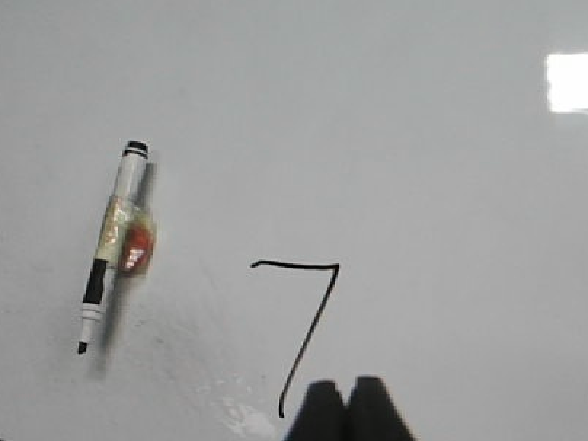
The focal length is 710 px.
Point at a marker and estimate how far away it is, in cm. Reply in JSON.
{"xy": [121, 210], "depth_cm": 44.1}
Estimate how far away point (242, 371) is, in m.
0.40
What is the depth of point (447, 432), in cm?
34.8
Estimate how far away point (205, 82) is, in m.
0.47
